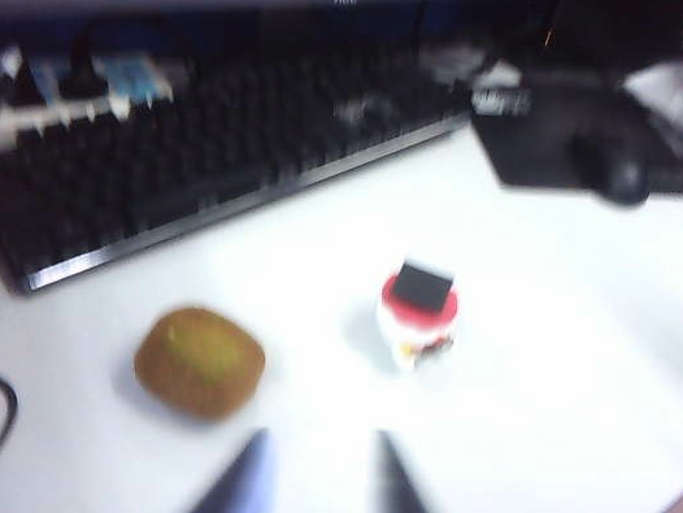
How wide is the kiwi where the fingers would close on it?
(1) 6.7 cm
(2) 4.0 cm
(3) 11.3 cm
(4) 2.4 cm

1

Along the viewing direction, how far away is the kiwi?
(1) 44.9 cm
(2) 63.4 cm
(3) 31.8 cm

3

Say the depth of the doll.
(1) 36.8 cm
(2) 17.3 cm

1

